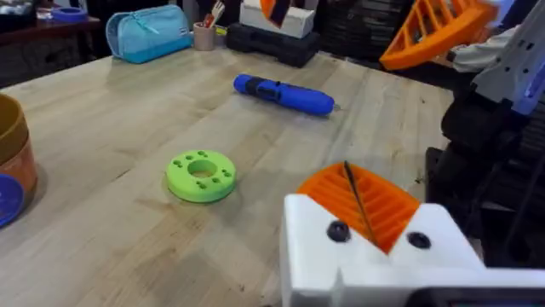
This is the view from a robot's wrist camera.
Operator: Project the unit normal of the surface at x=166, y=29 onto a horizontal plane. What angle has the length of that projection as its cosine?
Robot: 28 deg
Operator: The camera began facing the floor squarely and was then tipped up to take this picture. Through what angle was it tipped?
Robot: 55 deg
